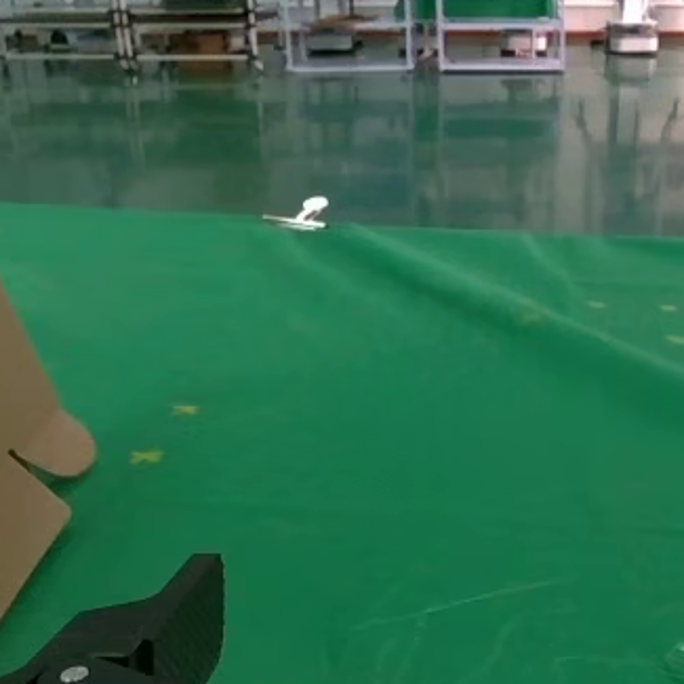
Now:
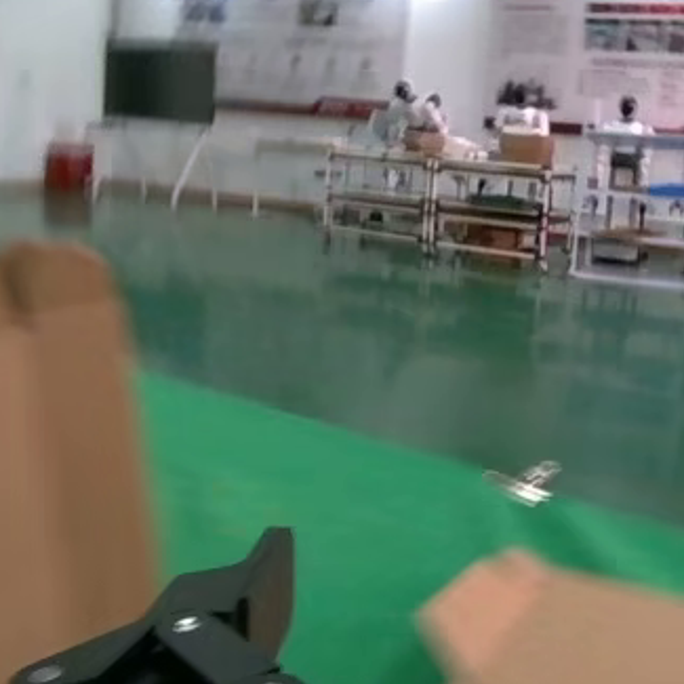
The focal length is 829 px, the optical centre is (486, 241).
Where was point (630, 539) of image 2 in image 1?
[405, 241]
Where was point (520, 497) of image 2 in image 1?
[298, 230]
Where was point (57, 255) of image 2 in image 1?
out of view
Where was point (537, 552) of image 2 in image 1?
[325, 264]
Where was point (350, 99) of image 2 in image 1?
out of view
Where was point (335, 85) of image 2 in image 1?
out of view
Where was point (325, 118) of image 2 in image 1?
out of view
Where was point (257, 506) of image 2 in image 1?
[32, 280]
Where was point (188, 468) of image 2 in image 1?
out of view
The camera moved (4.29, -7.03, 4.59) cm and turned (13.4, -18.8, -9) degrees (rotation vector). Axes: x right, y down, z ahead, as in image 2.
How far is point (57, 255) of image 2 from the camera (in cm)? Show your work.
In image 1: out of view, so can't triangulate
Depth ≈ 40.9 cm
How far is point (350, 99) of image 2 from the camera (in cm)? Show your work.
In image 1: out of view, so can't triangulate
Depth ≈ 656.0 cm
